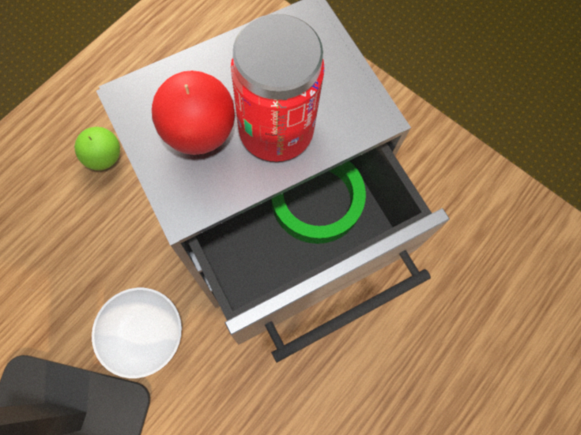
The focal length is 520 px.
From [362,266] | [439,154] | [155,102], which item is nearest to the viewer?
[155,102]

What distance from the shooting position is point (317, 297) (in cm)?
49.5

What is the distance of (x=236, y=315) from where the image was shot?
1.477ft

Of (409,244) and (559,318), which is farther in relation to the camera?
(559,318)

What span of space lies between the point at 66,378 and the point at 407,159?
25.09 inches

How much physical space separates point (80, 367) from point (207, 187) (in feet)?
1.52

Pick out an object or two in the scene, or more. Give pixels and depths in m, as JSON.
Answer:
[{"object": "jar", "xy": [277, 85], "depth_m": 0.351}, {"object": "bowl", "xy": [136, 332], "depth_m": 0.778}]

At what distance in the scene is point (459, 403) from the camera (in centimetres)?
76.9

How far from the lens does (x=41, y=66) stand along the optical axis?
5.884 ft

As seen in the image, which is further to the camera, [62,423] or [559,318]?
[559,318]

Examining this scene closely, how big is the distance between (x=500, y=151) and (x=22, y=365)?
155.3 cm

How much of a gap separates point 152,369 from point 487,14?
5.871 ft

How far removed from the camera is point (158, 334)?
30.63 inches

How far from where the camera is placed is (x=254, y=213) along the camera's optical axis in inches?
22.60

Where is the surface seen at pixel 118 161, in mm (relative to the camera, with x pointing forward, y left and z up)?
(866, 290, 94)

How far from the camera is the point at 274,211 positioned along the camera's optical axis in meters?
0.56

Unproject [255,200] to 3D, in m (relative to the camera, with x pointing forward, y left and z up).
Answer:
(0.450, 0.030, 0.015)

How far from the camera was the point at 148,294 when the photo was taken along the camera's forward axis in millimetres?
776
